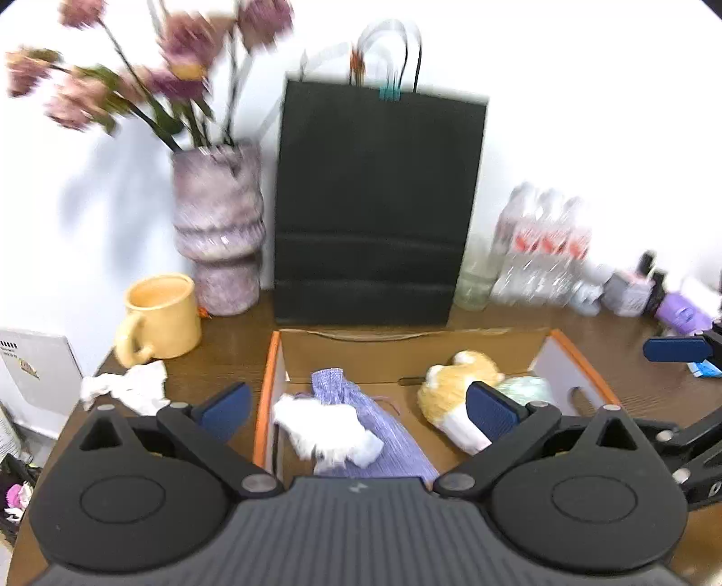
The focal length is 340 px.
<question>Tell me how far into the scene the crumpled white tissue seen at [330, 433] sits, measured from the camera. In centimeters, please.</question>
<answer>25.3 centimeters.</answer>
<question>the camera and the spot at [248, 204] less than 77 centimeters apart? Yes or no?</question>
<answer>Yes.</answer>
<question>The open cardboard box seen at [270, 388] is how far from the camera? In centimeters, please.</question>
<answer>26.1 centimeters.</answer>
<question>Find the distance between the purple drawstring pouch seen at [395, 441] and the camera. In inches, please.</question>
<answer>11.1 inches.</answer>
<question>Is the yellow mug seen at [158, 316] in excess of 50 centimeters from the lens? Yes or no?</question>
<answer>No.</answer>
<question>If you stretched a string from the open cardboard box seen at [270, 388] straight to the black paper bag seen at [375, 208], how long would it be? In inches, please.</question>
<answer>10.2 inches.</answer>
